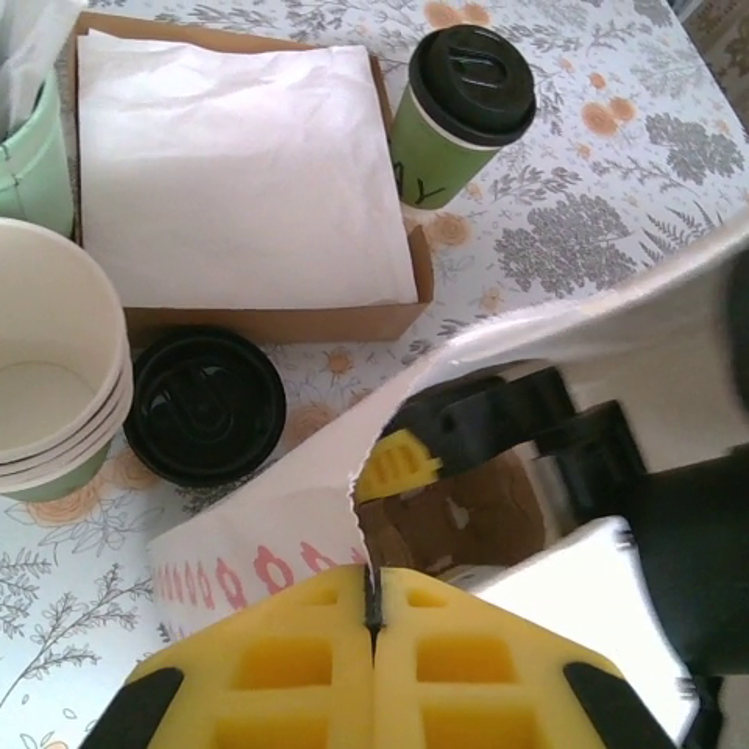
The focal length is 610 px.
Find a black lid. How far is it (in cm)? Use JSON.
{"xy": [472, 78], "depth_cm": 37.4}
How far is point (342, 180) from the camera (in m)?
0.410
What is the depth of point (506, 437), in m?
0.192
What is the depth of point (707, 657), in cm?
15.3
